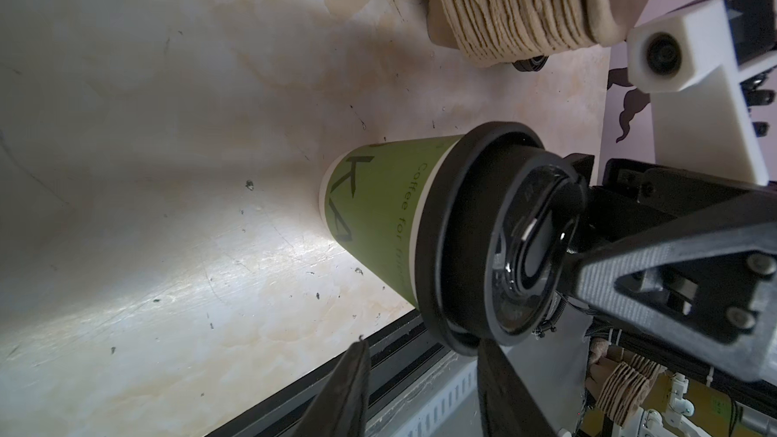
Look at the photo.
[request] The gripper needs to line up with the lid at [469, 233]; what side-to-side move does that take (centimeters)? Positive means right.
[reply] +1.6
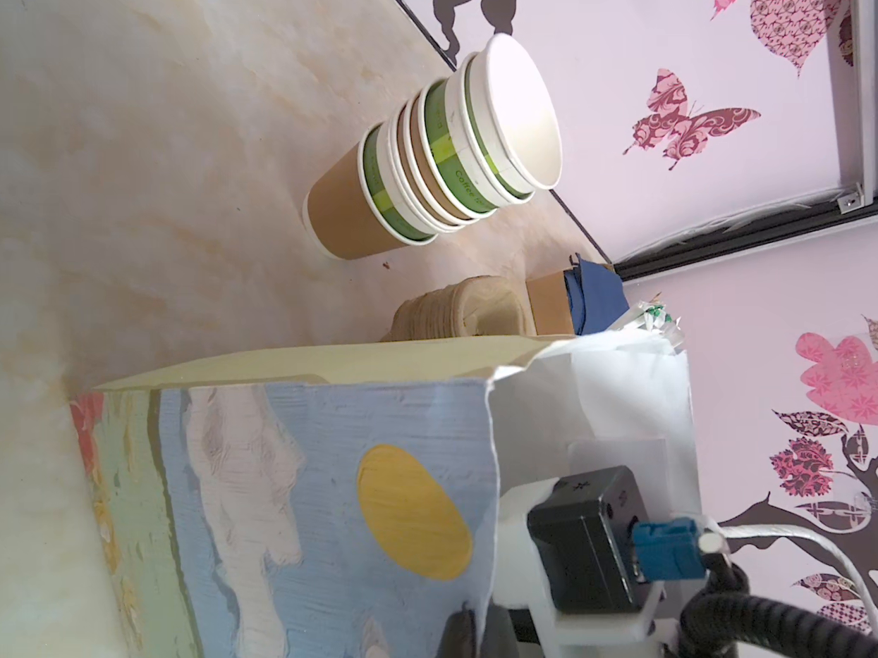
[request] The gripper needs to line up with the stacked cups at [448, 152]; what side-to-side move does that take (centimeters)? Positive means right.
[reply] -1.0
